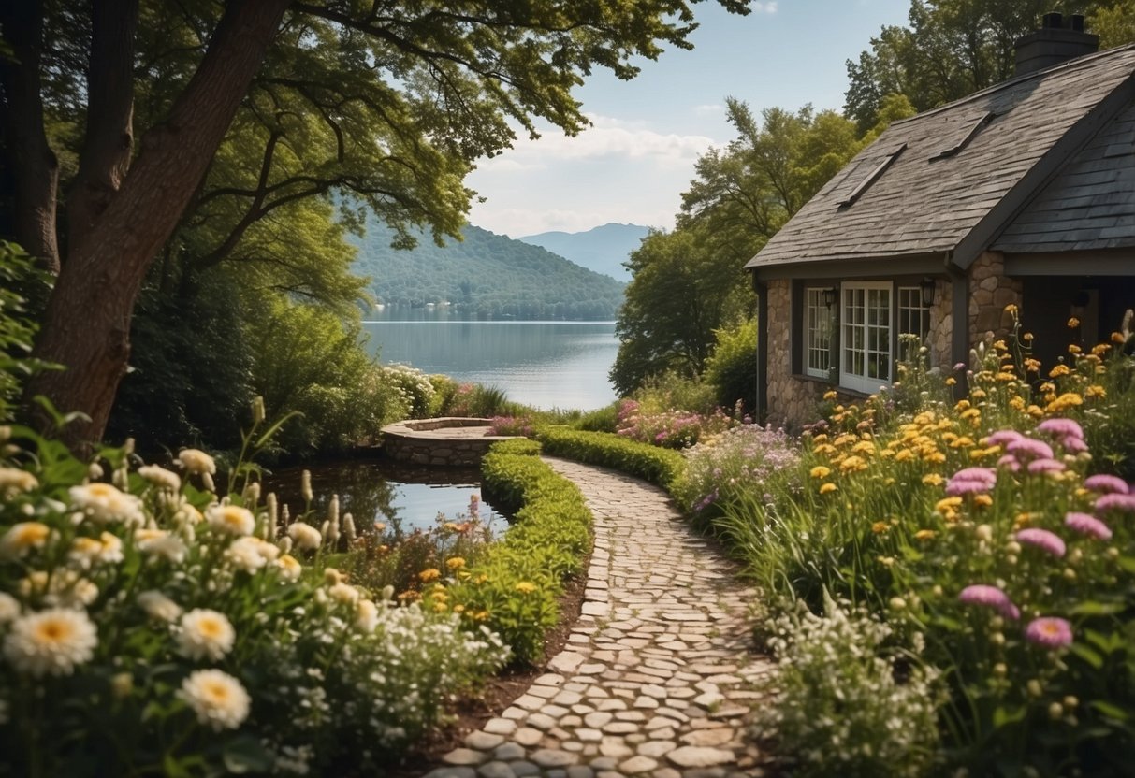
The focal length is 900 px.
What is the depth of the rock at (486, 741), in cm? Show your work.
Edge pixels: (465, 737), (501, 743)
True size ≈ 16.4 cm
Apparent size = √((501 − 465)² + (743 − 737)²) = 36 px
Distance from the camera = focal length × true size ÷ apparent size = 900 × 16.4 ÷ 36 = 410.0 cm
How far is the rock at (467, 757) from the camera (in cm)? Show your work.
Edge pixels: (442, 757), (486, 757)
True size ≈ 18.8 cm
Apparent size = 486 − 442 = 44 px
Distance from the camera = focal length × true size ÷ apparent size = 900 × 18.8 ÷ 44 = 384.5 cm
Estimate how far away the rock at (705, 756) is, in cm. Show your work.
Edge pixels: (666, 756), (734, 756)
True size ≈ 29.6 cm
Apparent size = 734 − 666 = 68 px
Distance from the camera = focal length × true size ÷ apparent size = 900 × 29.6 ÷ 68 = 391.8 cm
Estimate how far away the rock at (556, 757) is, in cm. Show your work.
Edge pixels: (529, 756), (578, 760)
True size ≈ 21.7 cm
Apparent size = √((578 − 529)² + (760 − 756)²) = 49 px
Distance from the camera = focal length × true size ÷ apparent size = 900 × 21.7 ÷ 49 = 398.6 cm
